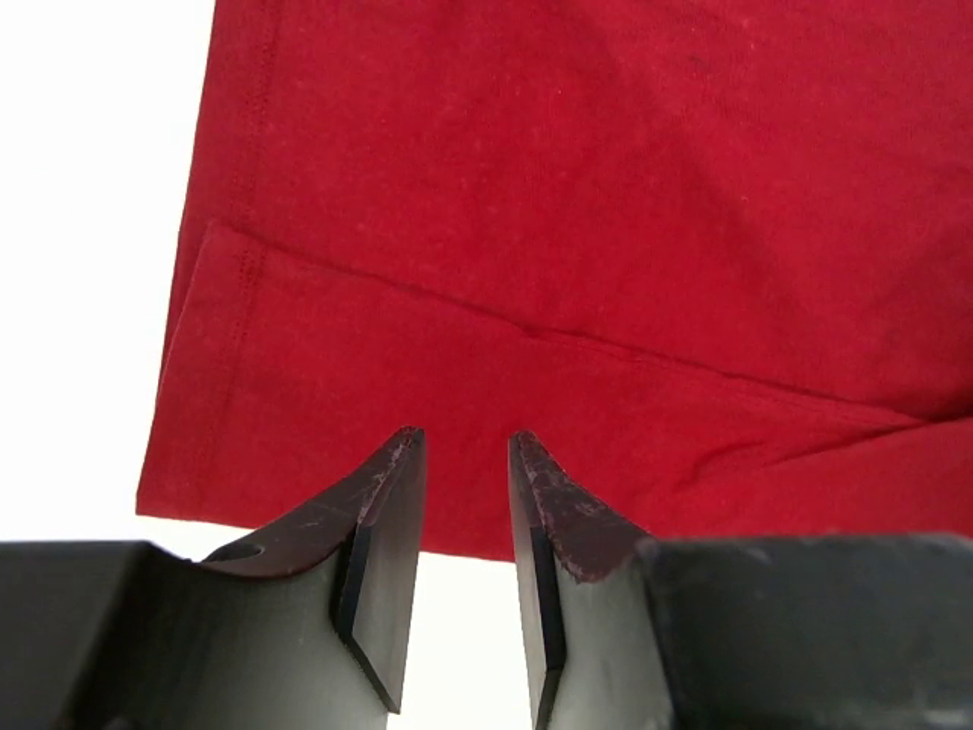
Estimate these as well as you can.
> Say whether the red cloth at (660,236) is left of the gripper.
No
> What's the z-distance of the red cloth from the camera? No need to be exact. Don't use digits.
Two hundred eighty-four millimetres
